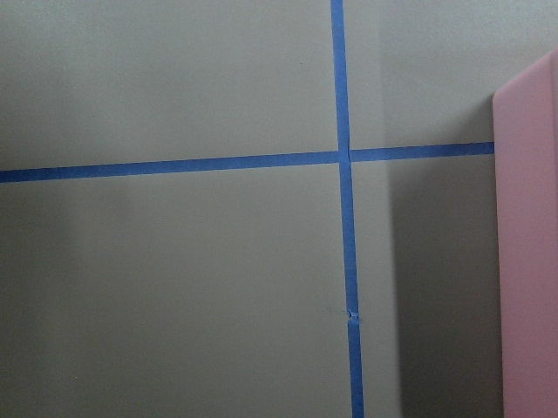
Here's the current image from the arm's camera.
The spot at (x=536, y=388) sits 27.7 cm from the camera.
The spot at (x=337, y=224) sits 33.8 cm from the camera.
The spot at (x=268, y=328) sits 34.3 cm from the camera.
